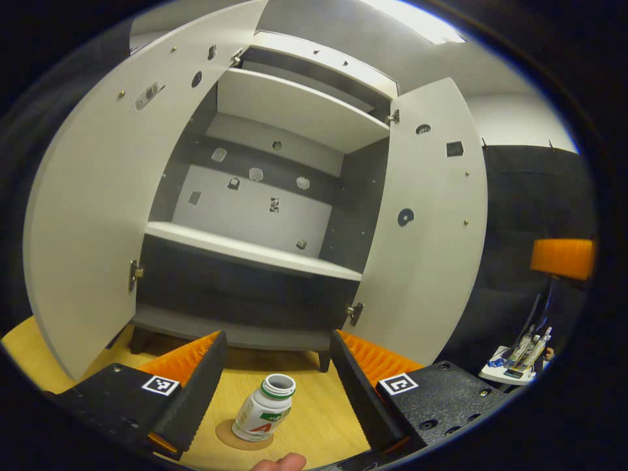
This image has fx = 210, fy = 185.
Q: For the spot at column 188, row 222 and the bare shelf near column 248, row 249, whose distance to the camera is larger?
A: the spot at column 188, row 222
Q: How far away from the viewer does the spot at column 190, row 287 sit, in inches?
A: approximately 18.6 in
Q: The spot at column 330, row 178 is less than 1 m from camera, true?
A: yes
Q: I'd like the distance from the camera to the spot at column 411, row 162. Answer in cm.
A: approximately 43.1 cm
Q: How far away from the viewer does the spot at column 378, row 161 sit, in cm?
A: approximately 55.4 cm
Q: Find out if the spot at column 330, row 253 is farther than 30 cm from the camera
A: yes
